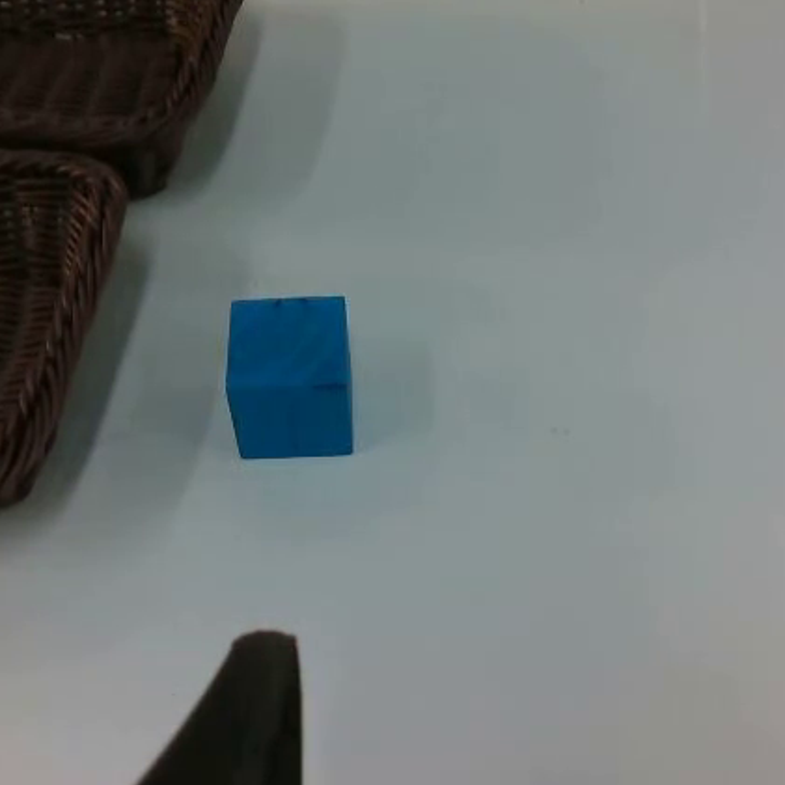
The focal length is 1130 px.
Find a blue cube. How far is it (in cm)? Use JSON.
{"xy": [289, 347], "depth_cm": 46.1}
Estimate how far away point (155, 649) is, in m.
0.431
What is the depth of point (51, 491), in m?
0.481
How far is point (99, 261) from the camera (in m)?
0.481
